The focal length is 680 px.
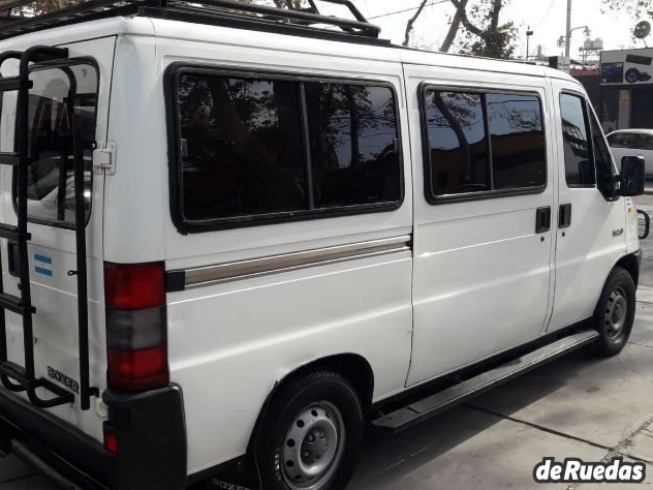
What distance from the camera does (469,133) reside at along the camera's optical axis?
4.10 m

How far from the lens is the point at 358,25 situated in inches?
144

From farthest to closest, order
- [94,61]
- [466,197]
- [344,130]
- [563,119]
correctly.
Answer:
[563,119], [466,197], [344,130], [94,61]

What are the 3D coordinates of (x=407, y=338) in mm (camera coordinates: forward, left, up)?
(3724, -445, -513)

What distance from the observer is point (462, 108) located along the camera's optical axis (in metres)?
4.06

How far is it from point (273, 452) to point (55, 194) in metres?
1.52

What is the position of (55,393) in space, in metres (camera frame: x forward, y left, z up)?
(3.01, 1.20, -0.66)

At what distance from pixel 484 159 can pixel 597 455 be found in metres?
1.92

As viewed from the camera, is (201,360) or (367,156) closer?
(201,360)

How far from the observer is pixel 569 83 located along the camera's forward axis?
203 inches

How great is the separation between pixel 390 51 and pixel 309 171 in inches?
36.1

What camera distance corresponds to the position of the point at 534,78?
4720mm

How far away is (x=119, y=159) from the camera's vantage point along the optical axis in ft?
8.48

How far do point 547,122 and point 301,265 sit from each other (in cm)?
252

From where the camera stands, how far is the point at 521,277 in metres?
4.53

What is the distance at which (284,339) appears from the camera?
3.10m

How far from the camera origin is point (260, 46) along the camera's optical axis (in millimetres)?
2992

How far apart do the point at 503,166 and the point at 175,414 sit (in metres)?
2.67

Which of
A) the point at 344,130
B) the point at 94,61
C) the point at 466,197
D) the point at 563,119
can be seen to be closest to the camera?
the point at 94,61

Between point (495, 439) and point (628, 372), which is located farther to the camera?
point (628, 372)

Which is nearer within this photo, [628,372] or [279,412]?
[279,412]

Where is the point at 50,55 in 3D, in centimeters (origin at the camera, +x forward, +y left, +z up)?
(283, 115, 79)

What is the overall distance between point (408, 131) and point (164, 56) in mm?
1498
